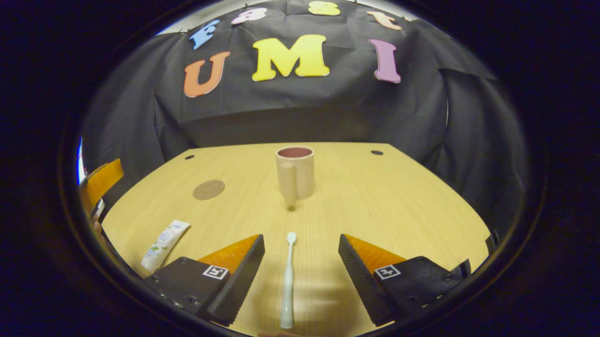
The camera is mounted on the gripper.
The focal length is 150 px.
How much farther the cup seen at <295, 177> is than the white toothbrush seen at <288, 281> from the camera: 113 mm.
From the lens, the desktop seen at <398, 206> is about 257 mm away.
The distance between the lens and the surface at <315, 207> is 280 mm.
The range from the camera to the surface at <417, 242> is 167 mm.
